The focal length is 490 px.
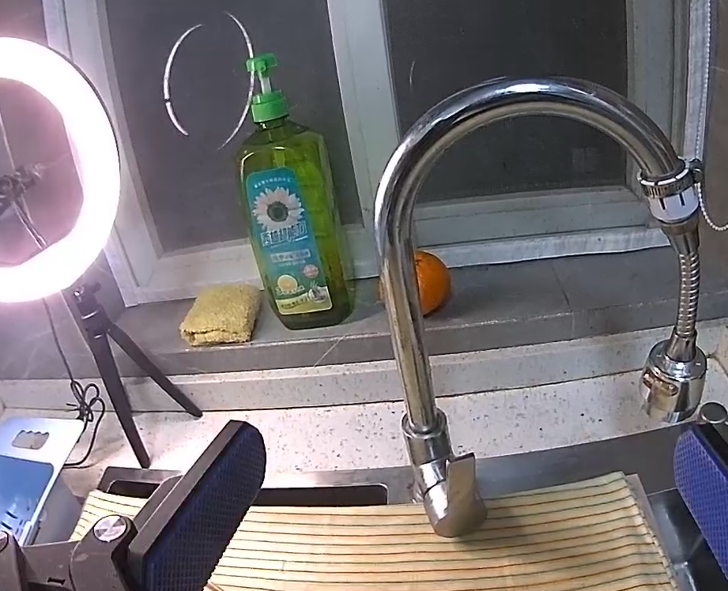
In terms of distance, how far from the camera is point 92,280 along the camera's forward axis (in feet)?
1.574

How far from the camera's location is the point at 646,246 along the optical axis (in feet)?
1.751

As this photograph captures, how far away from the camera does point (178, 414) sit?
0.583m

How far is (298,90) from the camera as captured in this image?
0.523 m

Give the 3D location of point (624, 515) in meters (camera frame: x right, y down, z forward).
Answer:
(0.192, 0.174, 0.311)

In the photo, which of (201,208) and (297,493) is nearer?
(297,493)

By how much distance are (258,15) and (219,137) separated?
153 mm

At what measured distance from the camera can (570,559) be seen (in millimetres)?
296

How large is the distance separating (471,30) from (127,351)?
52.5cm

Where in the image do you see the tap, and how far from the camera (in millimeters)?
[402,288], 295 millimeters

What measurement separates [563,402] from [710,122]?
1.193ft

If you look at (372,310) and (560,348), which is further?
(372,310)

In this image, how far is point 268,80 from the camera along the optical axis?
429mm

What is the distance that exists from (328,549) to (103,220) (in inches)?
13.52

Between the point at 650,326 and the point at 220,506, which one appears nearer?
the point at 220,506

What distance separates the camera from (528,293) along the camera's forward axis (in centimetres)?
51.1

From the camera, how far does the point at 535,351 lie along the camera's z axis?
48.8 cm

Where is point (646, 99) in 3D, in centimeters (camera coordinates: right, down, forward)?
(33.5, -24.4, 49.0)
